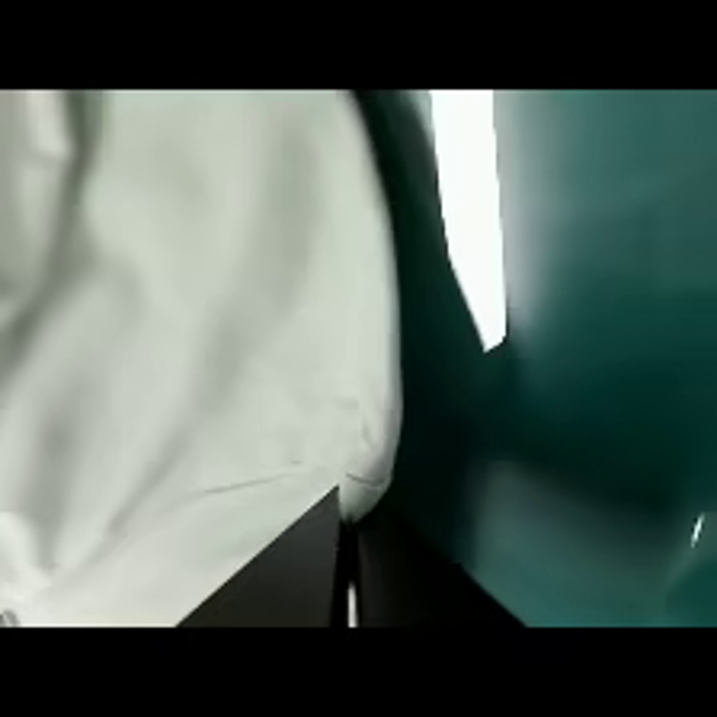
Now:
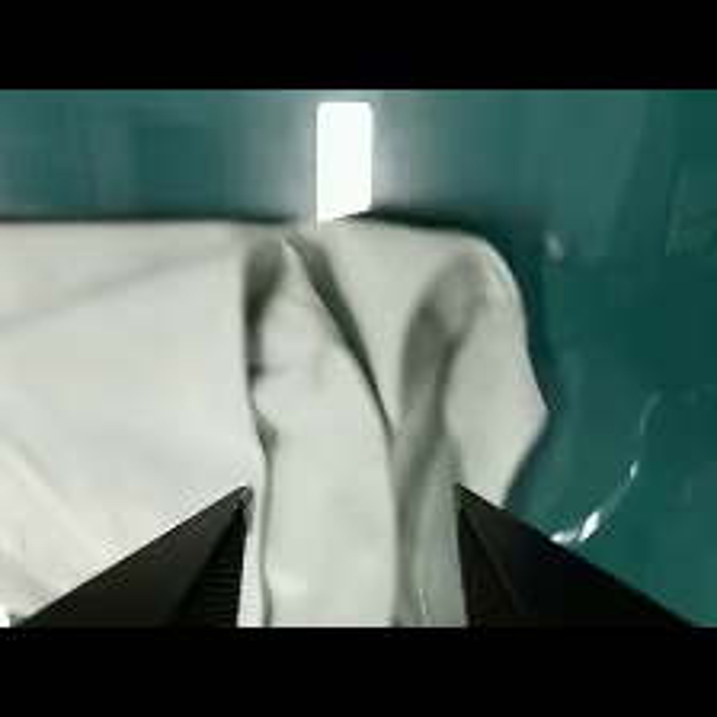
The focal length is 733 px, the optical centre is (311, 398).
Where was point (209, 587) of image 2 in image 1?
on the gripper
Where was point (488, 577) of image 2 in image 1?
on the gripper
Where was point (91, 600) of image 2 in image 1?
on the gripper
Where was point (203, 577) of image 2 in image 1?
on the gripper
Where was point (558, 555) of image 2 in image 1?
on the gripper
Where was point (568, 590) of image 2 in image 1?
on the gripper
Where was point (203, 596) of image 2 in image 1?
on the gripper
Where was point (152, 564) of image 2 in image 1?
on the gripper
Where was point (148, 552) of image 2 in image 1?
on the gripper
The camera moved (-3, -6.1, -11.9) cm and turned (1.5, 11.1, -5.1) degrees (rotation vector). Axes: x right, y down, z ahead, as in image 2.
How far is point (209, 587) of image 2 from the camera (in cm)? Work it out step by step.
Same point in image 1: it moves with the camera, so can't triangulate
Depth ≈ 13.3 cm
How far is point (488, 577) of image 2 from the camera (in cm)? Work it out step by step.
Same point in image 1: it moves with the camera, so can't triangulate
Depth ≈ 14.8 cm
